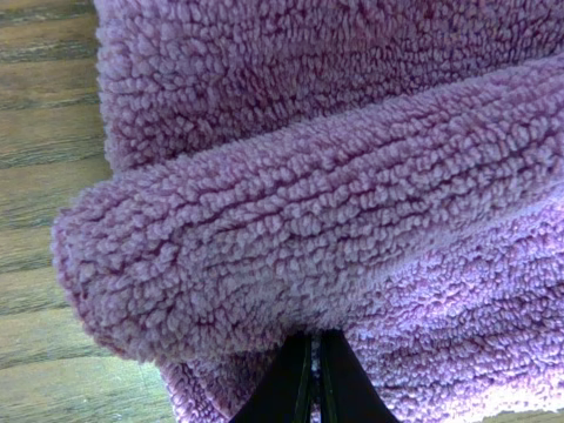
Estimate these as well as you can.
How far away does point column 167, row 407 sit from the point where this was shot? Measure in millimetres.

100 millimetres

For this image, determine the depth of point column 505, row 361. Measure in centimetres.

9.4 centimetres

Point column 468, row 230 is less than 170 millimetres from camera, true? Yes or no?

Yes

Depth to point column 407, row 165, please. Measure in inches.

2.7 inches

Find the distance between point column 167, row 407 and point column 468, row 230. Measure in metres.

0.085 metres

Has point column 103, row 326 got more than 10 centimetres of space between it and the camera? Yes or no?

No

